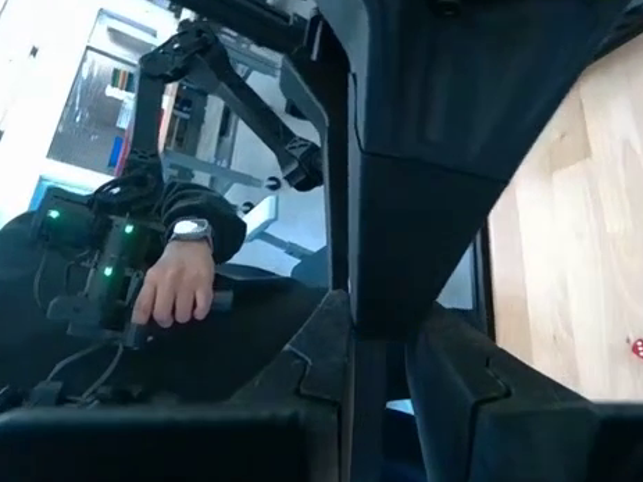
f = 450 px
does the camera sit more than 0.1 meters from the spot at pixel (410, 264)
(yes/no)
no
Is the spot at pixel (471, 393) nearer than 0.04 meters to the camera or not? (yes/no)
no
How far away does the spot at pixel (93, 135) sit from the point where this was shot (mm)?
The camera is 4700 millimeters from the spot at pixel (93, 135).
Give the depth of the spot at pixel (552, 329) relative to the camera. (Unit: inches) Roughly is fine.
17 inches, roughly.
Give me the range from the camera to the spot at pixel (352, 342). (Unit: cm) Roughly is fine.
About 8 centimeters.
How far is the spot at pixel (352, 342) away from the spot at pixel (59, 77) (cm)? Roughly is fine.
The distance is about 545 centimeters.
